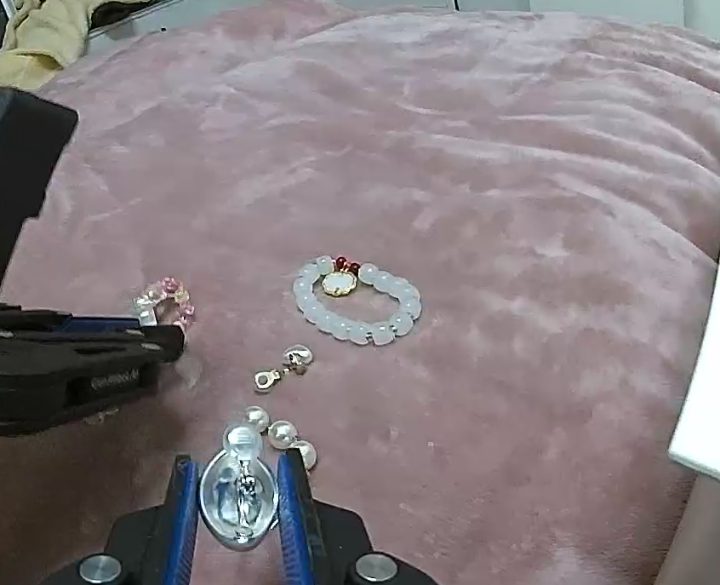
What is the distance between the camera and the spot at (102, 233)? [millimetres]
337 mm.

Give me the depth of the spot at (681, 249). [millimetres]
241 mm.

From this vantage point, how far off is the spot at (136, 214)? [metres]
0.351 m.

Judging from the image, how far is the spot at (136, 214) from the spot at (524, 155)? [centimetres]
27.6 cm.

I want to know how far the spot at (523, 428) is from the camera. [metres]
0.179 m.

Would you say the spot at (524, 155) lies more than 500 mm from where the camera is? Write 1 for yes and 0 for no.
0

